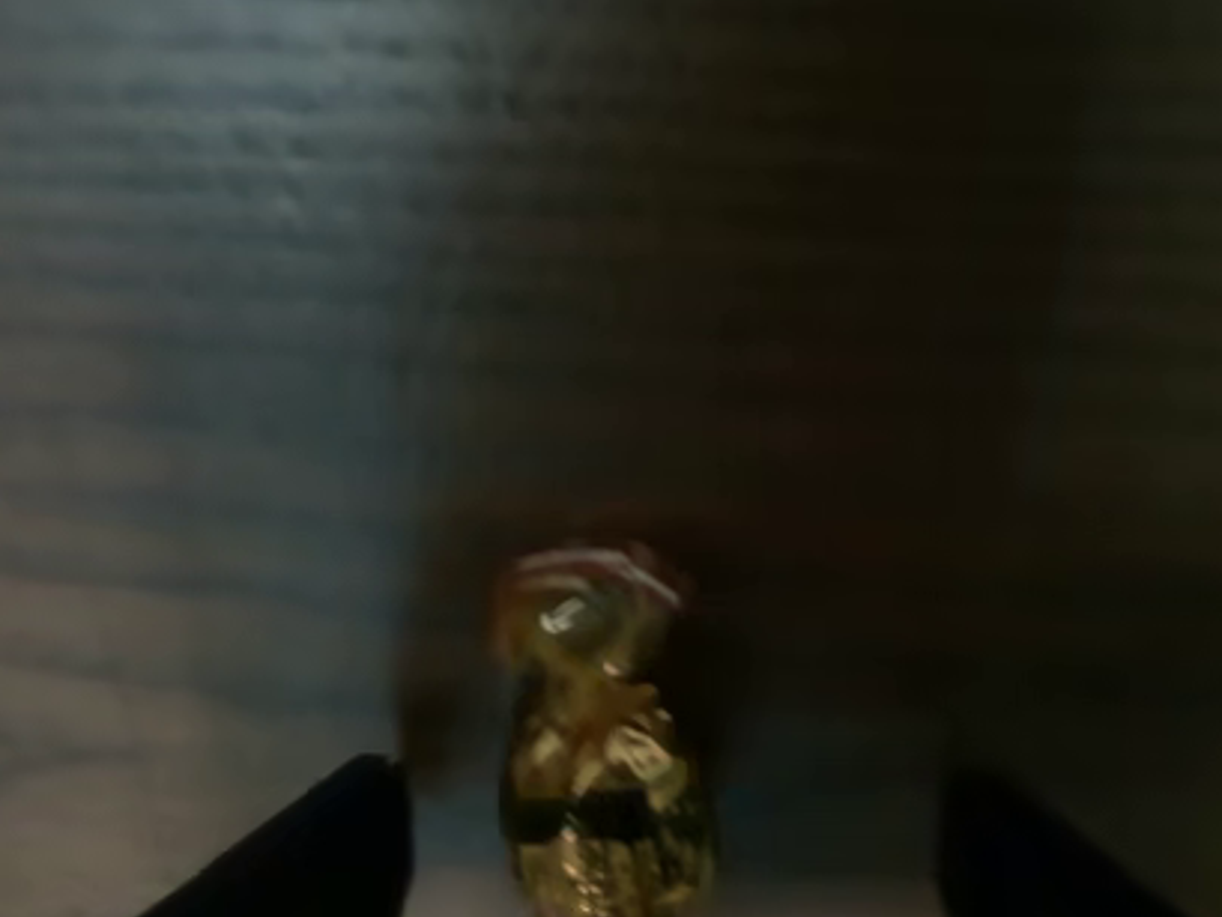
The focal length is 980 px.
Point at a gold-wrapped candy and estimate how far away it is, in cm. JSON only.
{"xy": [608, 802], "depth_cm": 8.2}
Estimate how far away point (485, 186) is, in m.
0.077
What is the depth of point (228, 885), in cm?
6.7
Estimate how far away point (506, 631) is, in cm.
8.5
